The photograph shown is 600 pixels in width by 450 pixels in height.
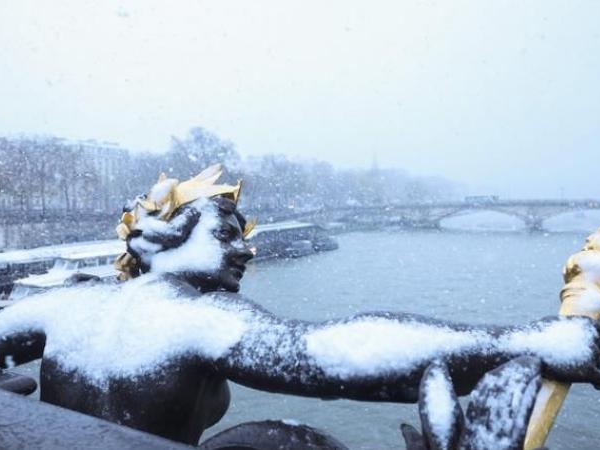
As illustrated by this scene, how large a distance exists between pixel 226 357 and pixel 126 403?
314 millimetres

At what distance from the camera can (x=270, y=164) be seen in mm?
55978

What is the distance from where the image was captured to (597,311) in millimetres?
1449

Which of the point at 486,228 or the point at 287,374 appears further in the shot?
the point at 486,228

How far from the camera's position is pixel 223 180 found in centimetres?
3980

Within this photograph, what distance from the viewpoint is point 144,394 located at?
1.62 metres

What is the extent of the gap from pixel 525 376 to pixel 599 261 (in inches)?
19.6

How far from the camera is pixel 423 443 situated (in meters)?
1.20

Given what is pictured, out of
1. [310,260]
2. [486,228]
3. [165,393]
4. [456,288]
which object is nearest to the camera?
[165,393]

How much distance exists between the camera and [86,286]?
1900 millimetres

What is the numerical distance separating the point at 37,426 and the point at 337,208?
2035 inches

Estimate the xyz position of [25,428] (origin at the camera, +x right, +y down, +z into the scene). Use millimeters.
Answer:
(-599, 445, 1448)

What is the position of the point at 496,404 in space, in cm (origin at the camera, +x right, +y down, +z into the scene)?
(34, 31, 113)

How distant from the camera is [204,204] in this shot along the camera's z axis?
6.50ft

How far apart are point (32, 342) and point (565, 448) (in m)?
11.0

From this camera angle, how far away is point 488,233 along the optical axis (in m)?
50.8

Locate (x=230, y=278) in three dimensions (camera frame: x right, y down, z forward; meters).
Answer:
(-0.20, 0.16, 1.94)

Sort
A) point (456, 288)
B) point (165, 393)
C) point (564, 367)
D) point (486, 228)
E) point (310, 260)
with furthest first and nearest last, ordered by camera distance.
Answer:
point (486, 228), point (310, 260), point (456, 288), point (165, 393), point (564, 367)

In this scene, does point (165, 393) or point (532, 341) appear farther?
point (165, 393)

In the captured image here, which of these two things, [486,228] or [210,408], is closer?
[210,408]

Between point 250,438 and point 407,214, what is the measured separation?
5451 cm

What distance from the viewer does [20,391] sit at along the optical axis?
196 cm

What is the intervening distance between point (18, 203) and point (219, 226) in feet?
151
